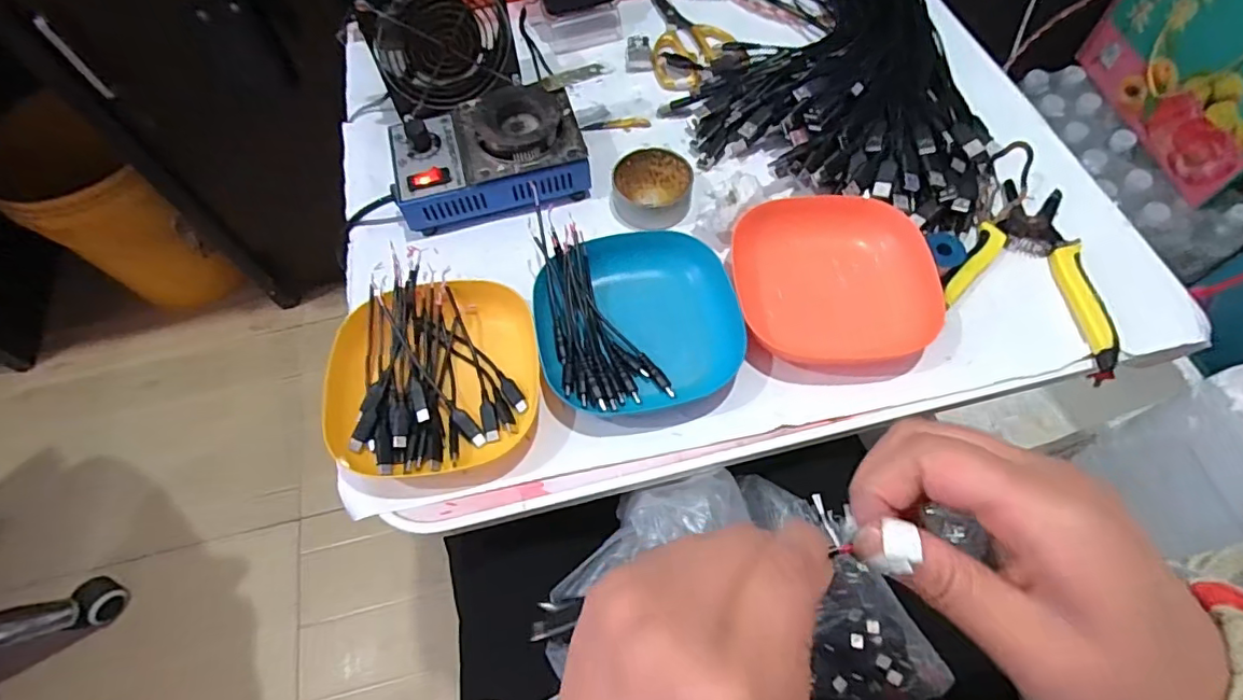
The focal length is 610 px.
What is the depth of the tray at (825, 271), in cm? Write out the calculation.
Endpoints: (732, 281), (941, 281)
Physical size: about 15.0 cm
Apparent size = 941 - 732 = 209 px
Depth = focal length * physical size / apparent size = 610 * 15.0 / 209 = 43.8 cm
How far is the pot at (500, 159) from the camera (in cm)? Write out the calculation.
Endpoints: (392, 186), (585, 142)
Physical size: about 16.2 cm
Apparent size = sqrt((585 - 392)^2 + (186 - 142)^2) = 198 px
Depth = focal length * physical size / apparent size = 610 * 16.2 / 198 = 49.9 cm
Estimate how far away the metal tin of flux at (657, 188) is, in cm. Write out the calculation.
Endpoints: (611, 188), (692, 188)
Physical size: about 6.6 cm
Apparent size = 692 - 611 = 81 px
Depth = focal length * physical size / apparent size = 610 * 6.6 / 81 = 49.7 cm
